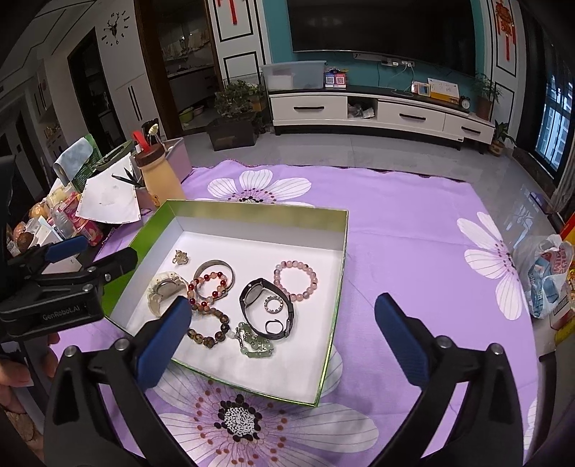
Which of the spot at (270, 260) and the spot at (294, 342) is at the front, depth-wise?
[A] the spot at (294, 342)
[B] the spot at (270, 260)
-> [A]
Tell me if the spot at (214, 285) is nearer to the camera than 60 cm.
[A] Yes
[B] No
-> [A]
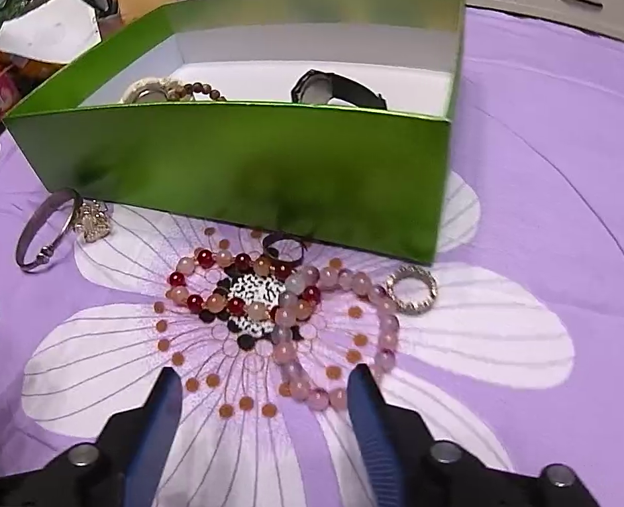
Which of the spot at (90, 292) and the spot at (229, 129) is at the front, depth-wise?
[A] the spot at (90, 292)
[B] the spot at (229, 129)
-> [B]
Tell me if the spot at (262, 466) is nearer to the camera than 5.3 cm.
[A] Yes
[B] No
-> [B]
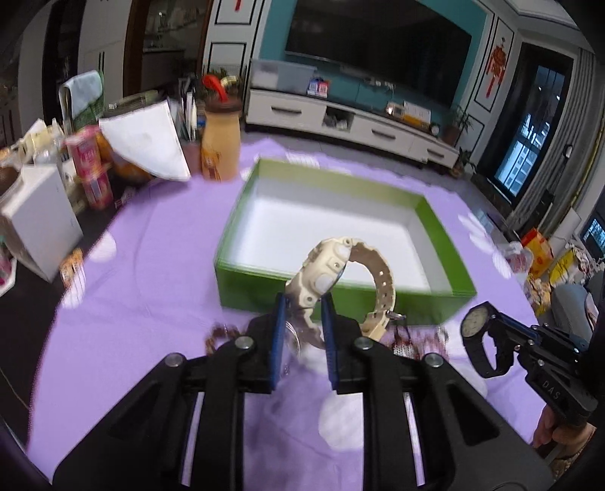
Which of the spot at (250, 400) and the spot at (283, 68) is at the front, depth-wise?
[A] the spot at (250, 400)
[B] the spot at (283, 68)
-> [A]
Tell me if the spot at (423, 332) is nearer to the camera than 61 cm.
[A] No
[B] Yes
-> [B]
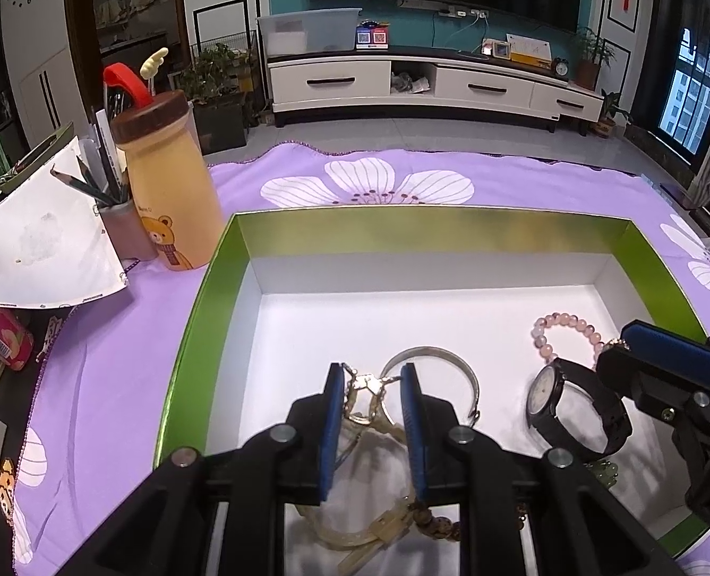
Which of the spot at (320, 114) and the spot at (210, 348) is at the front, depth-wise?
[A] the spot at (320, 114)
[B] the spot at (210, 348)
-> [B]
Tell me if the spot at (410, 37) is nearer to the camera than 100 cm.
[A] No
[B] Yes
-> [A]
